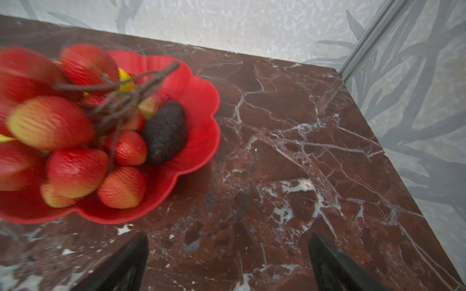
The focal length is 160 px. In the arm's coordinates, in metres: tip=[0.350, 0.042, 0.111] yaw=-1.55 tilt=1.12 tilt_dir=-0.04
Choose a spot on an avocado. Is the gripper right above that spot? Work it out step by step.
Avocado: pixel (164, 133)
Where the gripper would land: (213, 258)
Offset right in the picture ≈ -0.067 m
Offset up in the picture ≈ 0.111 m
Picture right, in the arm's axes = (cos(yaw), sin(yaw)) = (cos(-1.55), sin(-1.55)) = (0.021, -1.000)
Picture up, in the arm's axes = (-sin(yaw), cos(yaw)) = (1.000, 0.021)
Move = offset right × picture right + offset up × picture up = -0.067 × (0.021, -1.000) + 0.111 × (1.000, 0.021) = (0.110, 0.069) m
Target = tip + move = (0.350, 0.042) + (0.110, 0.069) = (0.460, 0.111) m
Length of the move = √(0.110² + 0.069²) = 0.130 m
Lined up (within 0.02 m)? 0.130 ≥ 0.02, so no
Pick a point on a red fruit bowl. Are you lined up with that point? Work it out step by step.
Red fruit bowl: pixel (161, 176)
Where the gripper would land: (213, 258)
Offset right in the picture ≈ -0.067 m
Offset up in the picture ≈ 0.075 m
Picture right, in the arm's axes = (cos(yaw), sin(yaw)) = (cos(-1.55), sin(-1.55)) = (0.021, -1.000)
Picture up, in the arm's axes = (-sin(yaw), cos(yaw)) = (1.000, 0.021)
Move = offset right × picture right + offset up × picture up = -0.067 × (0.021, -1.000) + 0.075 × (1.000, 0.021) = (0.074, 0.069) m
Target = tip + move = (0.350, 0.042) + (0.074, 0.069) = (0.424, 0.111) m
Length of the move = √(0.074² + 0.069²) = 0.101 m
Lined up (within 0.02 m)? 0.101 ≥ 0.02, so no
